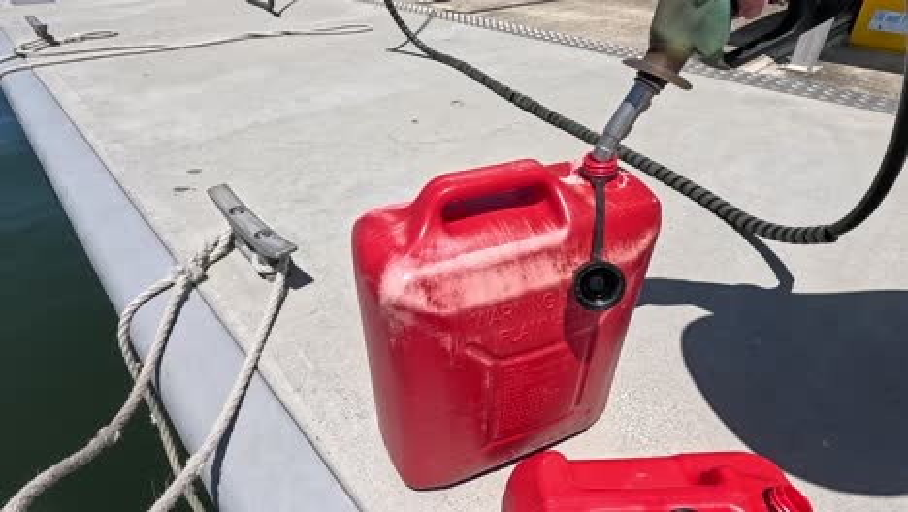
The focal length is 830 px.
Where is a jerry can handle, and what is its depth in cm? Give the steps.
Position in the image: (482, 189)
Opposite edges: (414, 204), (557, 179)
Size in pixels = sqrt((557 - 414)^2 + (204 - 179)^2) = 145 px
True size: about 15.8 cm
Distance from the camera = focal length * true size / size in pixels = 830 * 15.8 / 145 = 90.4 cm
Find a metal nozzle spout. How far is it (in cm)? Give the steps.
Position in the image: (625, 117)
Opposite edges: (596, 160), (652, 78)
Size in pixels = sqrt((652 - 596)^2 + (160 - 78)^2) = 99 px
True size: about 12.0 cm
Distance from the camera = focal length * true size / size in pixels = 830 * 12.0 / 99 = 100.6 cm
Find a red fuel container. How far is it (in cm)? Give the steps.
Position in the image: (493, 313)
Opposite edges: (404, 480), (575, 165)
Size in pixels = sqrt((575 - 404)^2 + (480 - 165)^2) = 358 px
True size: about 40.8 cm
Distance from the camera = focal length * true size / size in pixels = 830 * 40.8 / 358 = 94.6 cm
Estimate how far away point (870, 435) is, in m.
1.159
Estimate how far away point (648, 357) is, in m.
1.312
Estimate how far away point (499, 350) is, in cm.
95.2
